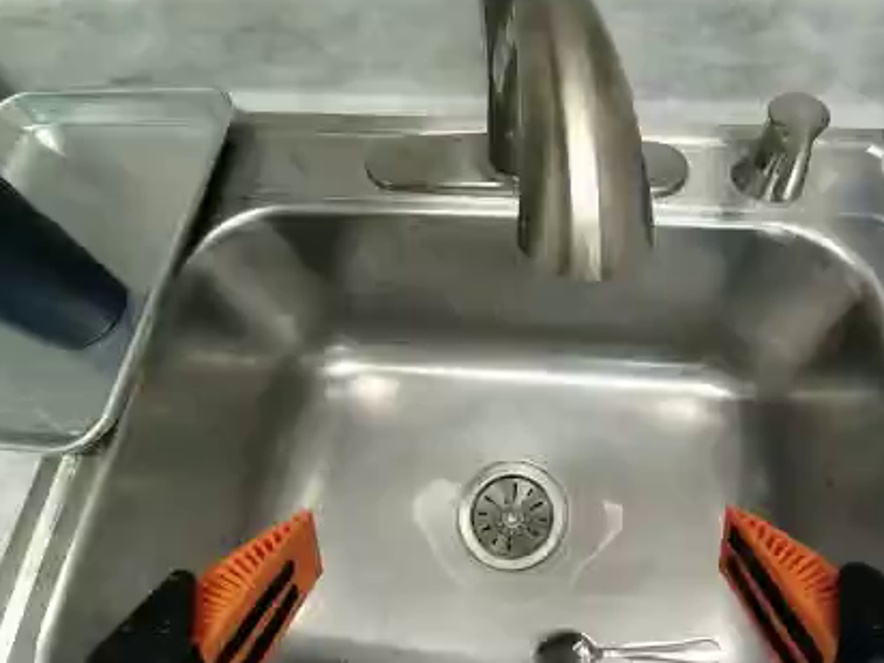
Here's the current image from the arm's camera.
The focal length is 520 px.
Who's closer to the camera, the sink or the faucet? Looking at the sink and the faucet, the camera sits closer to the faucet.
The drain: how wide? Width-wise, the drain comes in at 11.6 cm.
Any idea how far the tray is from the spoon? Between the tray and the spoon, the distance is 57.2 cm.
